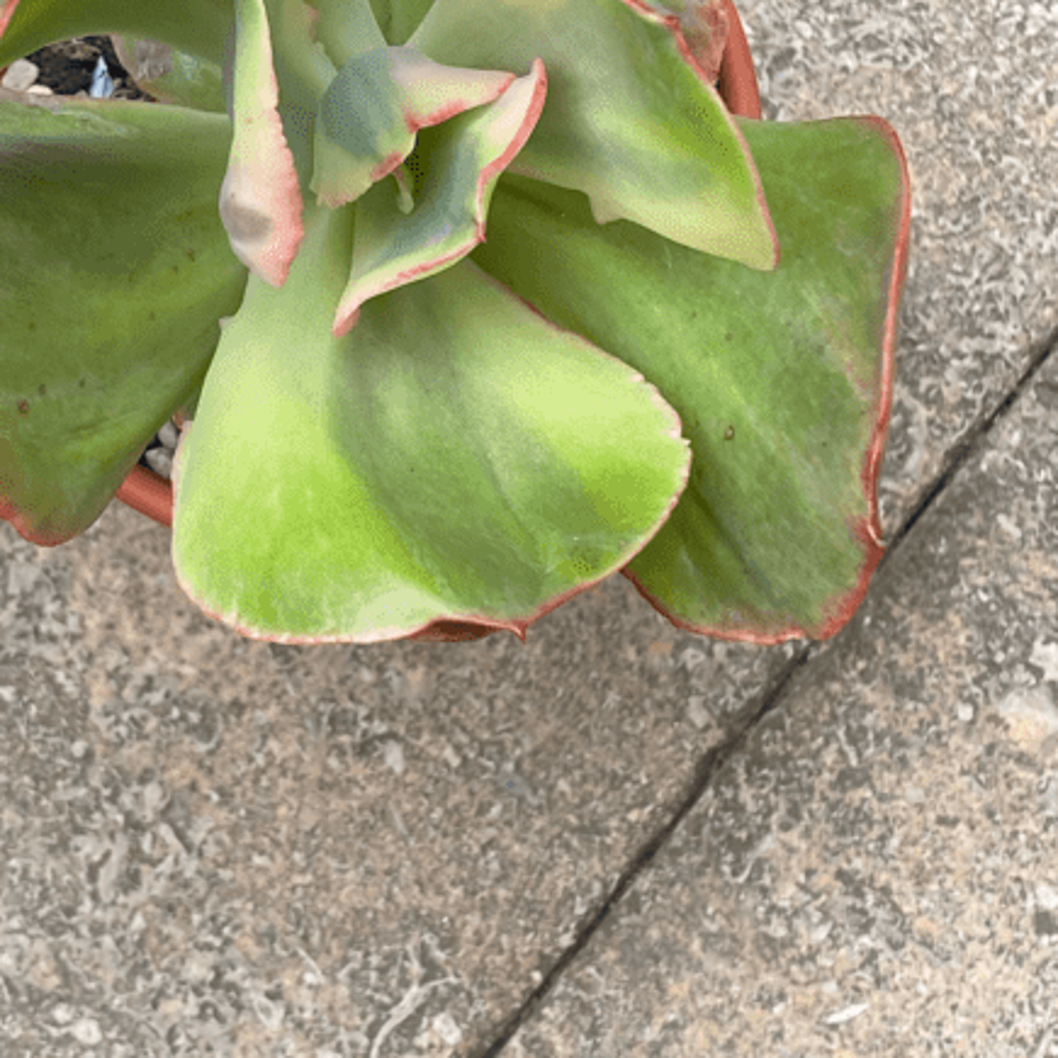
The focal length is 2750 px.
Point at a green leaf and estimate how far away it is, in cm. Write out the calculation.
Position in the image: (750, 370)
Opposite edges: (745, 127), (789, 633)
Apparent span = √((789 - 745)² + (633 - 127)²) = 508 px
Real span ≈ 4.5 cm
Distance = focal length · real span / apparent span = 2750 · 4.5 / 508 = 24.4 cm
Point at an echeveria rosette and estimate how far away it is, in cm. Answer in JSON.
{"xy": [390, 178], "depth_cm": 24.3}
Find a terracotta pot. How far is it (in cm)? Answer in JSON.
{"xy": [730, 88], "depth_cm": 28.1}
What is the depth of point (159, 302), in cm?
24.6
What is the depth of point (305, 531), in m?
0.230
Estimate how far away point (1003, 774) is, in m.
0.323
